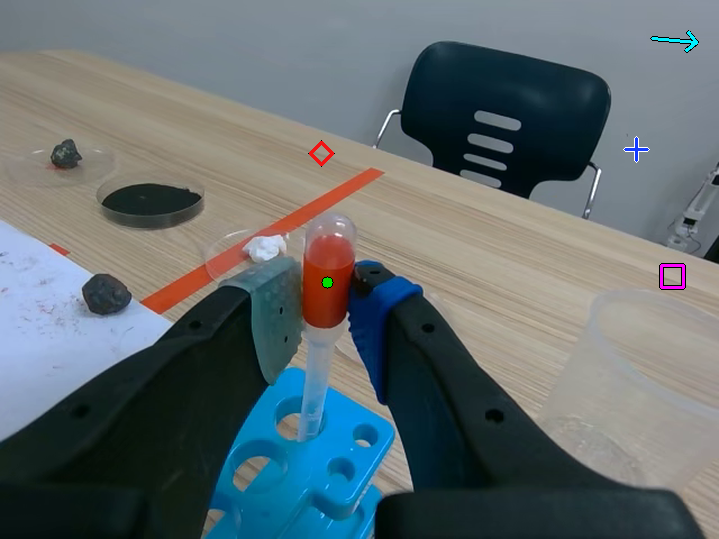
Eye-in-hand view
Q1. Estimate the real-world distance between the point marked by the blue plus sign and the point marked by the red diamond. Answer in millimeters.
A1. 1198

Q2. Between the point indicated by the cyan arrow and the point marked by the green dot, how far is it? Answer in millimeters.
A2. 1451

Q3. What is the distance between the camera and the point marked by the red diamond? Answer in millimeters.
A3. 547

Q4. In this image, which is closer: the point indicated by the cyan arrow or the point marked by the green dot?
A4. point marked by the green dot

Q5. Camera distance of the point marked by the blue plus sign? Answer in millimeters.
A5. 1329

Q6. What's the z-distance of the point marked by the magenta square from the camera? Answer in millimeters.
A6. 423

